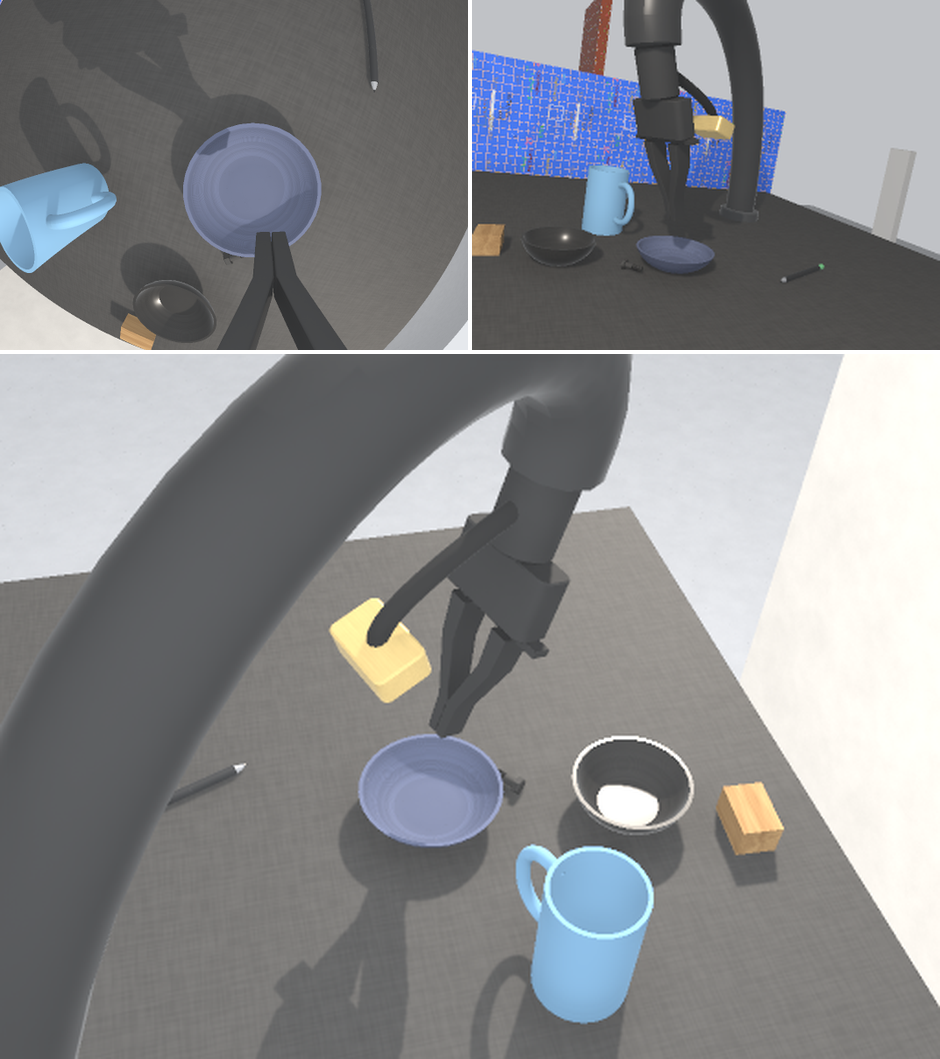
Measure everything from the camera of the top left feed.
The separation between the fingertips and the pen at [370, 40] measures 21.3 cm.
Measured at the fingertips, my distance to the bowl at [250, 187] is 7.4 cm.
